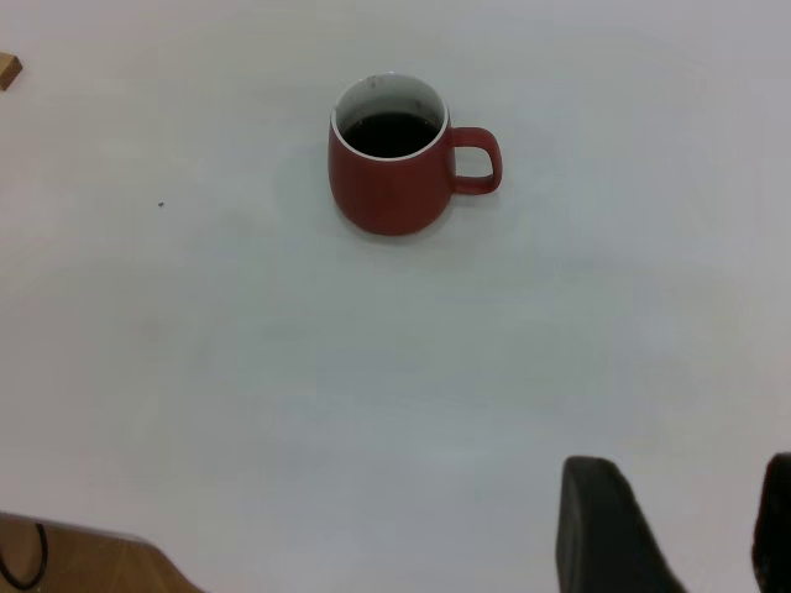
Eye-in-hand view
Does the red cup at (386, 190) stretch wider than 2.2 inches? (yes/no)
Yes
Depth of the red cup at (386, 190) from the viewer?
20.3 inches
